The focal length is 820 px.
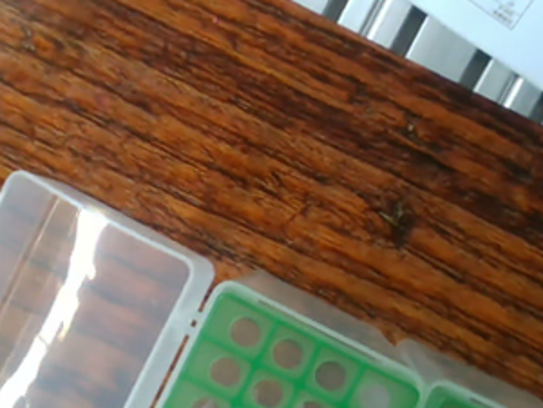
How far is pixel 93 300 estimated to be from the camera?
1.413 feet

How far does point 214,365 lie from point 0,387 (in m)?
0.182

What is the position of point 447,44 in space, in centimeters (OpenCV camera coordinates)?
(9.1, -8.2, 42.7)

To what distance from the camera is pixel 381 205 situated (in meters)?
0.428

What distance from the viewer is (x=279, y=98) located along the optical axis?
43.1 centimetres

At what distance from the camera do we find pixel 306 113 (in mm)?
430

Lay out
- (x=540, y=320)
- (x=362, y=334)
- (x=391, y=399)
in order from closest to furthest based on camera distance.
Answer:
(x=391, y=399), (x=362, y=334), (x=540, y=320)

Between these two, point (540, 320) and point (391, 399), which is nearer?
point (391, 399)

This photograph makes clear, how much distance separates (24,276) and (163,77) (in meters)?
0.129

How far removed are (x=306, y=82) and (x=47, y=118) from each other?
0.139m

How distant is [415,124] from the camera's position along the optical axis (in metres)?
0.427

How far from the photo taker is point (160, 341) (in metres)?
0.311

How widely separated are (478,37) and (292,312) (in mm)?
202

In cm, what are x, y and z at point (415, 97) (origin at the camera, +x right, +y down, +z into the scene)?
(7.5, -5.5, 42.7)

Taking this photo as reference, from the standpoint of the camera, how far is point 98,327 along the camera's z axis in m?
0.430

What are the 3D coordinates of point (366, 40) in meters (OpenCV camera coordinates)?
(0.049, -0.084, 0.428)

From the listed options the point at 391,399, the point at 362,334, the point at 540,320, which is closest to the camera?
the point at 391,399

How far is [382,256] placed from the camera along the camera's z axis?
42.8cm

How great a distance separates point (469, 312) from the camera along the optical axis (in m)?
0.425

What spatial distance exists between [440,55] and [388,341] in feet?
0.495

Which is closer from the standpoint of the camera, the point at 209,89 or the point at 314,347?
the point at 314,347

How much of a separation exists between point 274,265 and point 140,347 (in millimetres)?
83

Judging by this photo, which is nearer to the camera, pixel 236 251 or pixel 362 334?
pixel 362 334
